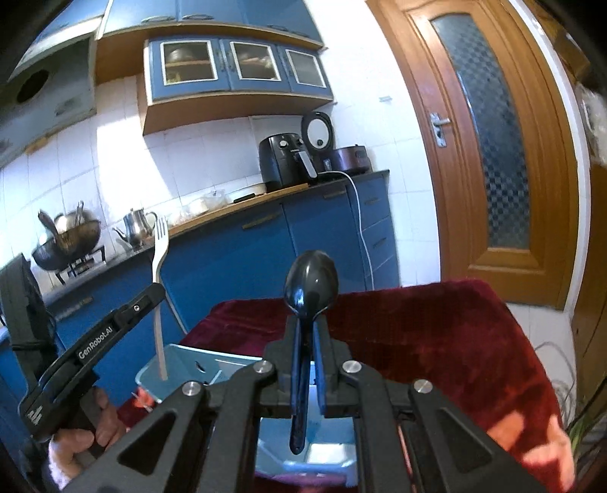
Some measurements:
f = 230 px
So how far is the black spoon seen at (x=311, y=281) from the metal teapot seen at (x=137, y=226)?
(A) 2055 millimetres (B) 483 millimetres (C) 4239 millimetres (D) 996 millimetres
(D)
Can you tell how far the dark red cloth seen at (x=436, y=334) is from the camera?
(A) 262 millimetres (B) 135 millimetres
(A)
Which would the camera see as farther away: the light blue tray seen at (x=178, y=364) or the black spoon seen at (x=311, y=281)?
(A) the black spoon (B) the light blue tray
(B)
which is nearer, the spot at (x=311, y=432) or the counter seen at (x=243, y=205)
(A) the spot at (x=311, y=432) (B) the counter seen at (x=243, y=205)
(A)
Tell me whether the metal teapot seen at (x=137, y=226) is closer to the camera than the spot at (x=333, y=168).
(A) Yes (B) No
(A)
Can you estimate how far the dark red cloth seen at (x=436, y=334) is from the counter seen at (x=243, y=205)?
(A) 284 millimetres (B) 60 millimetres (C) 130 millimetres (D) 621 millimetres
(D)
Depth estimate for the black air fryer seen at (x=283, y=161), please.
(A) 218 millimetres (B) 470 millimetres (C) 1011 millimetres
(C)
